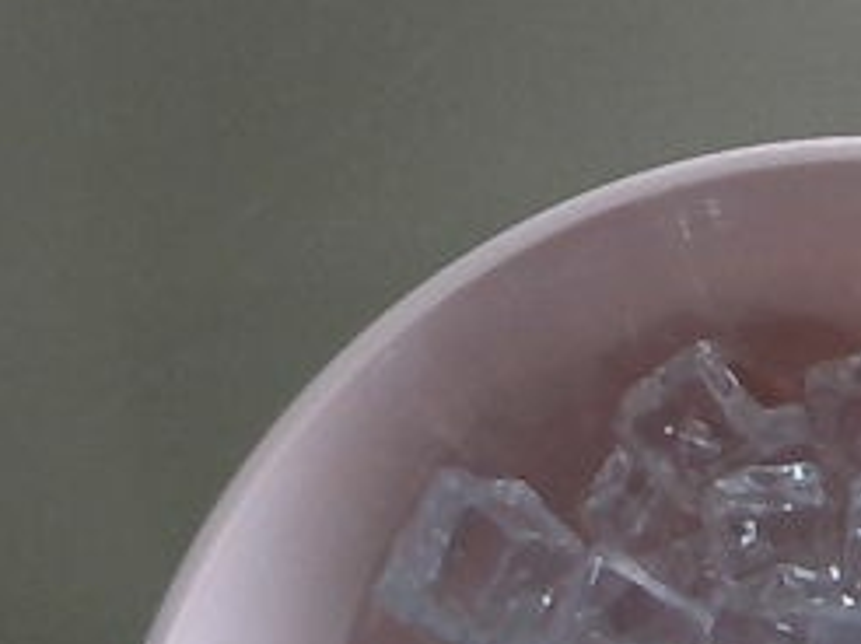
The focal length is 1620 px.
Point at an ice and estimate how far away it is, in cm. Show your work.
Position in the image: (477, 565)
Edges: (434, 641), (525, 488)
Span in pixels = sqrt((525 - 434)**2 + (641 - 488)**2) = 178 px
Actual span ~ 2.8 cm
Depth = focal length * actual span / span in pixels = 1620 * 2.8 / 178 = 25.5 cm
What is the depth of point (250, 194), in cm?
32.4
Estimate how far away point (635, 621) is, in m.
0.261
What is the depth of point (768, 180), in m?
0.217
